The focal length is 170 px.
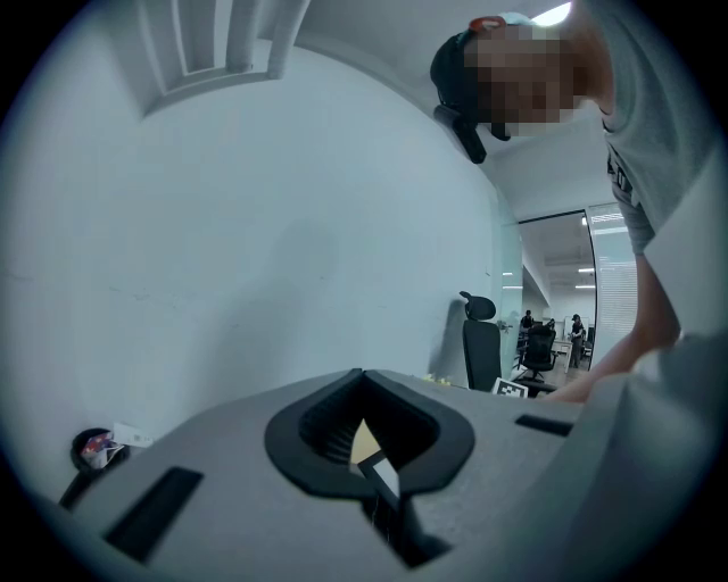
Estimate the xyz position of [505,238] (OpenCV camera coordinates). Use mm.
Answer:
(1455, -529, 1433)

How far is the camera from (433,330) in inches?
35.82

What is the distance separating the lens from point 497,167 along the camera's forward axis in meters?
1.94

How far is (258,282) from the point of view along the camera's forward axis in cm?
50.6

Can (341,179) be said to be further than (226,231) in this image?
Yes

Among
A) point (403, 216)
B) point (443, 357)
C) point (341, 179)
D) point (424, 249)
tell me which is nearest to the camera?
point (341, 179)

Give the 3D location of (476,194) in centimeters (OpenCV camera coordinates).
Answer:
(97.0, -82.1, 122.2)

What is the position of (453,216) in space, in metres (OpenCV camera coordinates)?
(0.594, -0.487, 1.018)

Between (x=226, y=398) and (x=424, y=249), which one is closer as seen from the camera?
(x=226, y=398)

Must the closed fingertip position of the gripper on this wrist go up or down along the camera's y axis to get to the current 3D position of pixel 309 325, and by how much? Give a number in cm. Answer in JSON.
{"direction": "down", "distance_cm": 7.5}

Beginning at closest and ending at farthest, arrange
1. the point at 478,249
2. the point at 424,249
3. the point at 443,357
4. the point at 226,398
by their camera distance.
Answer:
the point at 226,398
the point at 424,249
the point at 443,357
the point at 478,249

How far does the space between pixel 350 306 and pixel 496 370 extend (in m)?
1.01

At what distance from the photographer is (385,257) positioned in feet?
2.44

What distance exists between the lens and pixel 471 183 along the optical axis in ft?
3.93

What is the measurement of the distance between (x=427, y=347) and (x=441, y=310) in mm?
228

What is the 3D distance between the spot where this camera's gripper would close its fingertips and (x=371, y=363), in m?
0.65

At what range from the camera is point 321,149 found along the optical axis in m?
0.59

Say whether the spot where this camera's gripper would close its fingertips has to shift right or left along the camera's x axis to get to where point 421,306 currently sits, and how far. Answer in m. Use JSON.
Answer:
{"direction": "right", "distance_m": 0.288}

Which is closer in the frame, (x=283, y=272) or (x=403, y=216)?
(x=283, y=272)

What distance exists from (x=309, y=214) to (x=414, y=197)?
1.904 ft

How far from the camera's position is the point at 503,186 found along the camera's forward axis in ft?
6.19

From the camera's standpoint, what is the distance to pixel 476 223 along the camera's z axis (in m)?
1.19

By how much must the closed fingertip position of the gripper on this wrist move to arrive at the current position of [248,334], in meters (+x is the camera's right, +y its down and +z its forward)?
(-0.382, 0.094, 0.377)

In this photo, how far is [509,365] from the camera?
1459 millimetres

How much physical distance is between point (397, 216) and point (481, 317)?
77.9cm

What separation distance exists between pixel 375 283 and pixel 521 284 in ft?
6.66

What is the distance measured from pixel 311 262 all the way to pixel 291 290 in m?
0.12
